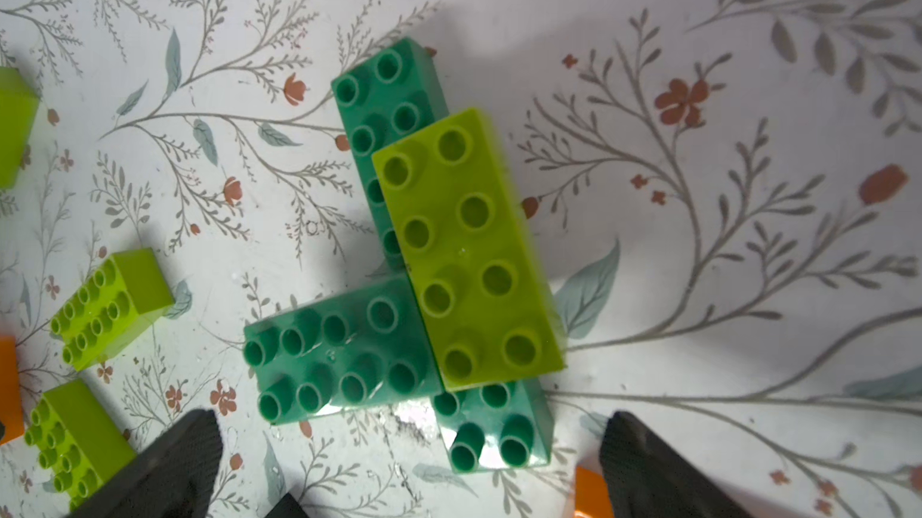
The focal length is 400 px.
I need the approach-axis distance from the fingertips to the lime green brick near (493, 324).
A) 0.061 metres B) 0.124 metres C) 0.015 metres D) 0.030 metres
C
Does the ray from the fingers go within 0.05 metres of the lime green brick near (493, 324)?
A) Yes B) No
A
